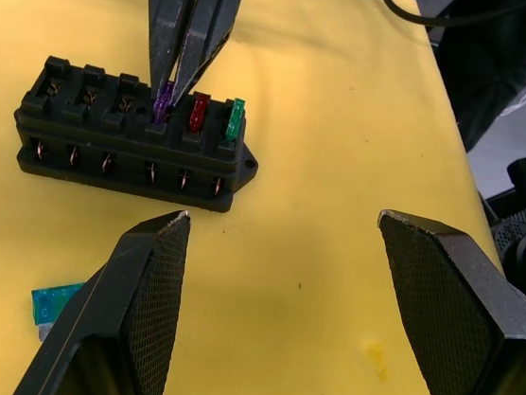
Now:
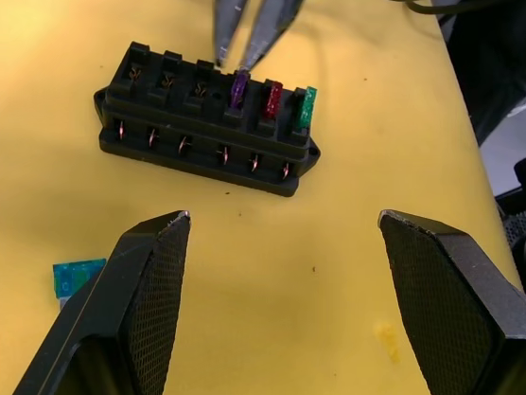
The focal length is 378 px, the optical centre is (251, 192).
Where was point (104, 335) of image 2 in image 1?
on the gripper
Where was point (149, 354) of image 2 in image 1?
on the gripper
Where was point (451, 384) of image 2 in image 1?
on the gripper
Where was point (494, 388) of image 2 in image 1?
on the gripper
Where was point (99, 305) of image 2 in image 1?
on the gripper
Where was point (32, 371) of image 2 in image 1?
on the gripper
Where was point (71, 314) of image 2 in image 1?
on the gripper
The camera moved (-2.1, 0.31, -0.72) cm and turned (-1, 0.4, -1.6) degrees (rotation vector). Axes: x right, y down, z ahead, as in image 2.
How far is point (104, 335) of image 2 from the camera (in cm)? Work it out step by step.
In image 1: it moves with the camera, so can't triangulate
Depth by eye ≈ 5.6 cm
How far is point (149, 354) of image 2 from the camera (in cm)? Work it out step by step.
In image 1: it moves with the camera, so can't triangulate
Depth by eye ≈ 6.8 cm
